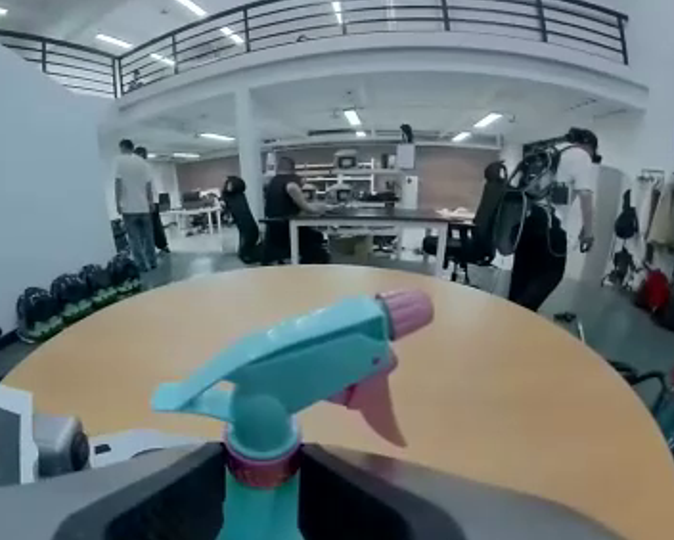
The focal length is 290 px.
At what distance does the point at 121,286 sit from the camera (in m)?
2.46

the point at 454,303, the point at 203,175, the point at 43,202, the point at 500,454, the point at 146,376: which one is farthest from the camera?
the point at 203,175

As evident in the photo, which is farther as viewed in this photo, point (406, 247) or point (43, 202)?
point (406, 247)

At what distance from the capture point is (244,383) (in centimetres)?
8.1

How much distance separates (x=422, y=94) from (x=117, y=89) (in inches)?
184.18

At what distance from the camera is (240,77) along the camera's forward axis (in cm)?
349.3

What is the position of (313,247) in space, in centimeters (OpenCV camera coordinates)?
(-21.6, -20.7, 270.8)

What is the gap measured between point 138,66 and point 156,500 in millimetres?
5644

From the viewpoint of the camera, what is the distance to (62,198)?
1.93 metres

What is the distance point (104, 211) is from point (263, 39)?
123.67 inches

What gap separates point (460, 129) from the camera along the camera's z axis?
16.230 feet

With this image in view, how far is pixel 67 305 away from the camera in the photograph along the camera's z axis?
1.82 metres

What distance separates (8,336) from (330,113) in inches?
205.46

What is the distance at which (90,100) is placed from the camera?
3064mm

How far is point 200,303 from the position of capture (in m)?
0.58

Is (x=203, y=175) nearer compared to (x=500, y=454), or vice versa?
(x=500, y=454)

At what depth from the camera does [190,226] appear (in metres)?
4.64

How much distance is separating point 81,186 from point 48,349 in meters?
2.92

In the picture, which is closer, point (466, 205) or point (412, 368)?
point (412, 368)

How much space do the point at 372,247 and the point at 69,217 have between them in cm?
371.5

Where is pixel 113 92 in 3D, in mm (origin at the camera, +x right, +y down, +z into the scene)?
(-3363, -3067, 3465)

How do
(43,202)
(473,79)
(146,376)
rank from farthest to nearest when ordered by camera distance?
(473,79), (43,202), (146,376)

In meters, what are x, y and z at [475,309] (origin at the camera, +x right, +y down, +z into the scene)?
(0.287, 0.074, 0.594)
